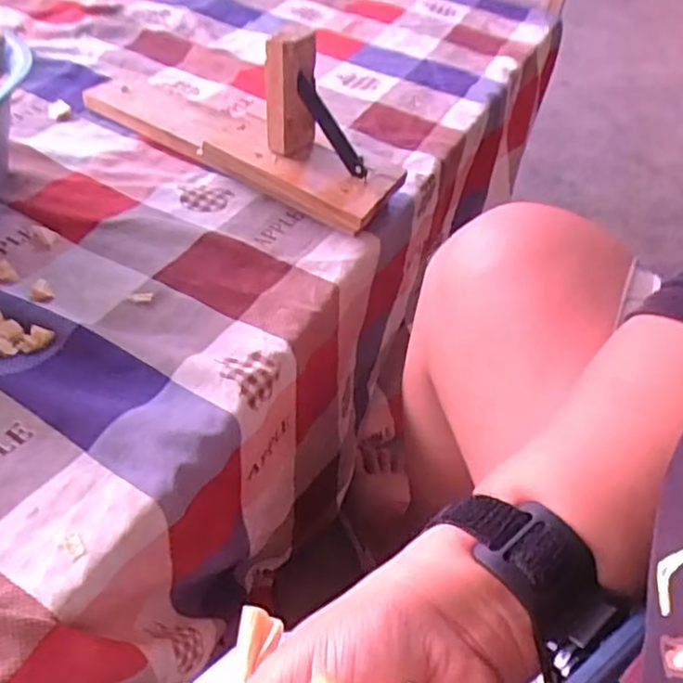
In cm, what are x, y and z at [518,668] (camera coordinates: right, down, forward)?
(6.5, 12.1, 24.9)

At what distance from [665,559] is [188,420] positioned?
0.276 metres

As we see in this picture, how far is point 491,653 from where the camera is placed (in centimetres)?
24.4

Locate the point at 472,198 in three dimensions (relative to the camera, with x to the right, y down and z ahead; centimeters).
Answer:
(17.7, -19.3, 90.5)

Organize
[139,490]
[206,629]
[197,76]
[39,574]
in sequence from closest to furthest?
1. [39,574]
2. [139,490]
3. [206,629]
4. [197,76]

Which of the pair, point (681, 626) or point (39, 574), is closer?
point (681, 626)

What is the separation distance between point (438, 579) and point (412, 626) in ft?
0.066

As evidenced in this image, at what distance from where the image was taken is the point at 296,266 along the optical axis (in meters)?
0.527

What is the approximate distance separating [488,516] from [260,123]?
1.461 feet

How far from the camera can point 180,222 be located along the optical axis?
55.2 centimetres

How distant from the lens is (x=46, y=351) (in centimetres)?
43.8

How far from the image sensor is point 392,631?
232mm

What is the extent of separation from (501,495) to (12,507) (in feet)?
0.847

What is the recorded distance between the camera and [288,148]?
0.568 m

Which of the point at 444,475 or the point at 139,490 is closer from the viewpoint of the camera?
the point at 139,490

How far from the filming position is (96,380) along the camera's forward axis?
16.73 inches

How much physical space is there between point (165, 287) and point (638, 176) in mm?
1302

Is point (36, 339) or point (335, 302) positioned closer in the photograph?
point (36, 339)

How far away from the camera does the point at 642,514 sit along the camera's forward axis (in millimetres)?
263

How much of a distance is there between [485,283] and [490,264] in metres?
0.011

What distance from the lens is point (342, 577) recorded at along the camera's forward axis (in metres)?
0.768

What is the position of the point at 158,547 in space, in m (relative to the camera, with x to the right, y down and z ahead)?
(-0.105, 0.118, 0.385)

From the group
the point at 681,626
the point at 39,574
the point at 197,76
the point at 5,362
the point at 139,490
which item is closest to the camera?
the point at 681,626
